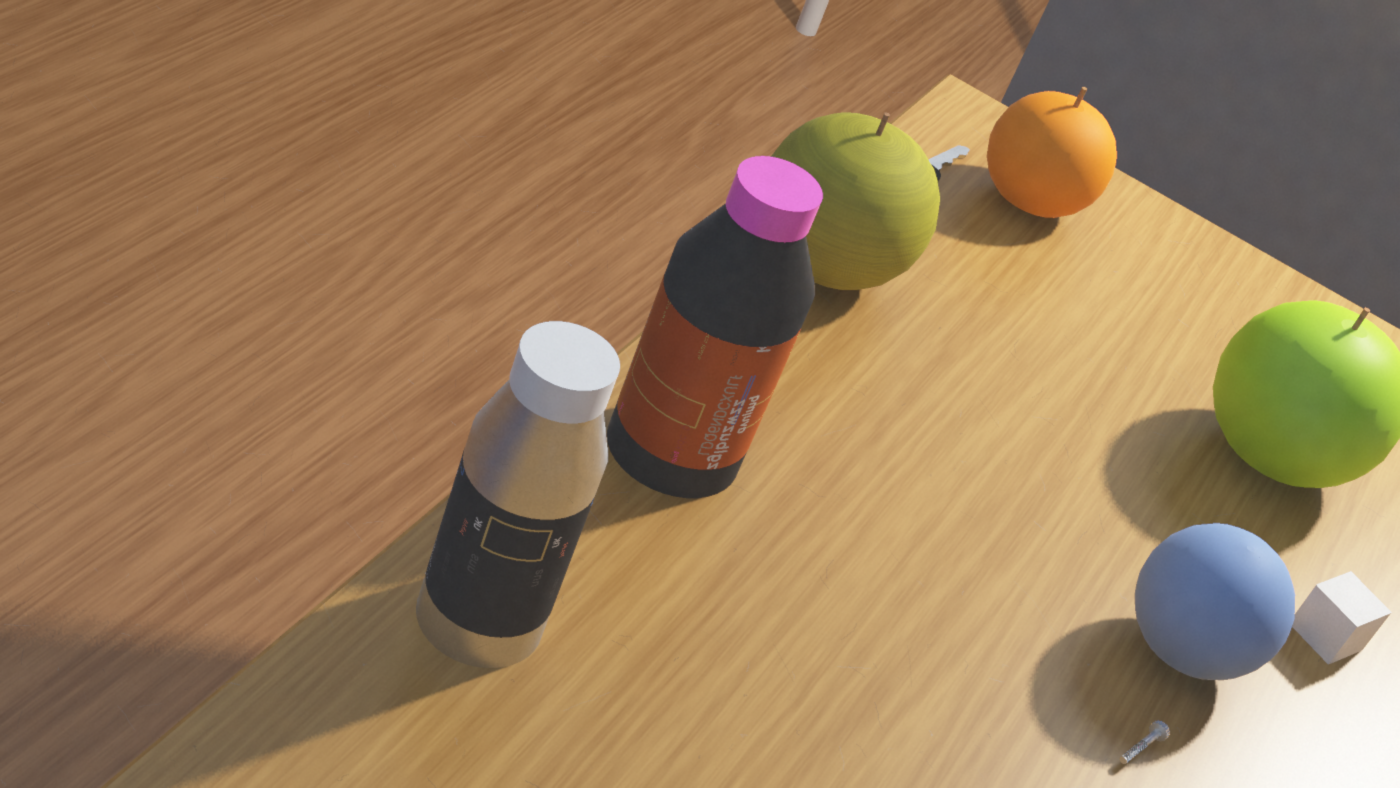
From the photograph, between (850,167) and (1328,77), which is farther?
(1328,77)

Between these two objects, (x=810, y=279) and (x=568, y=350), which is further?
(x=810, y=279)

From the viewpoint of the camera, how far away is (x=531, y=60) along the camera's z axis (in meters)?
2.336

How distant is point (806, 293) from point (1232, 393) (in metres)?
0.231

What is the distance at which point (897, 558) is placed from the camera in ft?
2.402

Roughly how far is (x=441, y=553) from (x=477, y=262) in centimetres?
142.1

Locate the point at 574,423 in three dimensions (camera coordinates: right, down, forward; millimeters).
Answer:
(-36, 9, 577)

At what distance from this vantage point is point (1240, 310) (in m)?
0.937

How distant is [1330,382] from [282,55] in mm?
1609

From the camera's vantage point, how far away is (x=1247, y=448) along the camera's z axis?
0.819 metres

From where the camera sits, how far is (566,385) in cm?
56.6

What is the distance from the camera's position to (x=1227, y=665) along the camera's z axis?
2.308ft

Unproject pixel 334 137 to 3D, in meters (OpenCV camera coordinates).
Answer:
(-0.387, -0.272, 2.104)

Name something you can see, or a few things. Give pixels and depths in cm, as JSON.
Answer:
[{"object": "bolt", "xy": [1155, 733], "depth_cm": 69.7}, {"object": "bottle", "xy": [520, 499], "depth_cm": 58.5}]

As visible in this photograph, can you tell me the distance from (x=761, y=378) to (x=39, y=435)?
1131 millimetres

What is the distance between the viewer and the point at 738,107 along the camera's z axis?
2399 millimetres

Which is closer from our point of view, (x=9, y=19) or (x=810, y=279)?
(x=810, y=279)

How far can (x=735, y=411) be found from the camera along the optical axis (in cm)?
69.7
